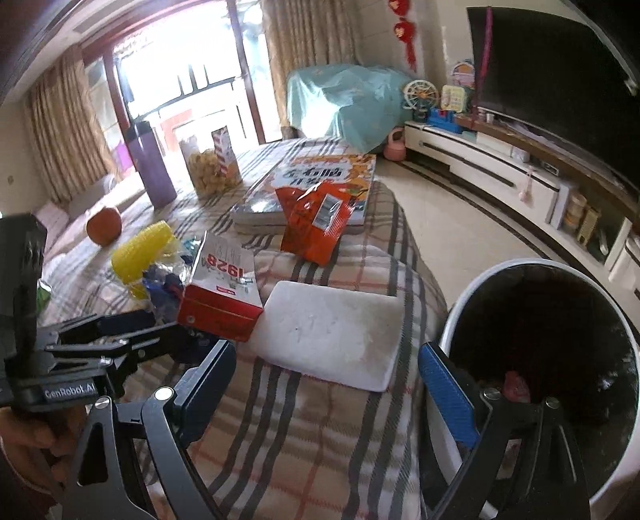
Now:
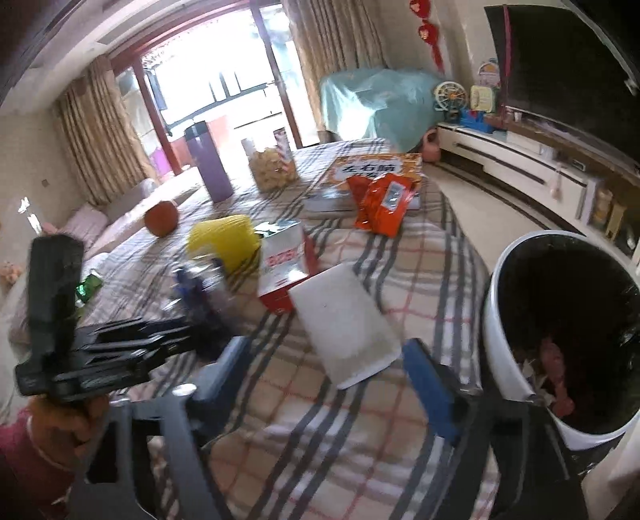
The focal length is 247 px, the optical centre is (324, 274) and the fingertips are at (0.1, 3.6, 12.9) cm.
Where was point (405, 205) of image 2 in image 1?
[342, 223]
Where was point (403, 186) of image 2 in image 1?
[339, 200]
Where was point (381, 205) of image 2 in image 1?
[312, 224]
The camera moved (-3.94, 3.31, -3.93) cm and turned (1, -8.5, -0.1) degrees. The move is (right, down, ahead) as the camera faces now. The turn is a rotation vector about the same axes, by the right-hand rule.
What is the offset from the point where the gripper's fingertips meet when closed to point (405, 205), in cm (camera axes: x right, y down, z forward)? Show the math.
Same point in image 1: (342, 223)
Lens distortion: too large to triangulate
Depth ≈ 24.2 cm
Right of the camera ≈ 8.4 cm
Down from the camera ≈ -7.3 cm
From the fingertips = (right, down, depth) − fingertips = (8.4, -7.3, 24.2) − (0.1, 3.6, 12.9) = (8.3, -10.9, 11.3) cm
Would closing now pinch that exact spot? no
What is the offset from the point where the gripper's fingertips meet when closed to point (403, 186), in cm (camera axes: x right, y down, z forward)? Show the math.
Same point in image 1: (339, 200)
Lens distortion: too large to triangulate
Depth ≈ 23.7 cm
Right of the camera ≈ 8.2 cm
Down from the camera ≈ -9.3 cm
From the fingertips = (right, down, depth) − fingertips = (8.2, -9.3, 23.7) − (0.1, 3.6, 12.9) = (8.1, -12.9, 10.8) cm
Would closing now pinch that exact spot? no
